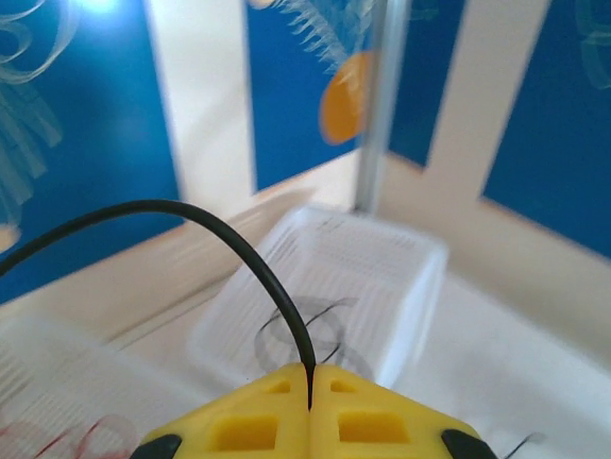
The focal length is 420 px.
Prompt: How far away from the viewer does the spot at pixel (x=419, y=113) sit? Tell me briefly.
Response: Estimated at 74 cm.

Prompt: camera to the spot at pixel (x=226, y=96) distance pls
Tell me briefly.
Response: Somewhere near 58 cm.

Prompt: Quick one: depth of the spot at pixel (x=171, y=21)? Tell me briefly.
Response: 48 cm, roughly.

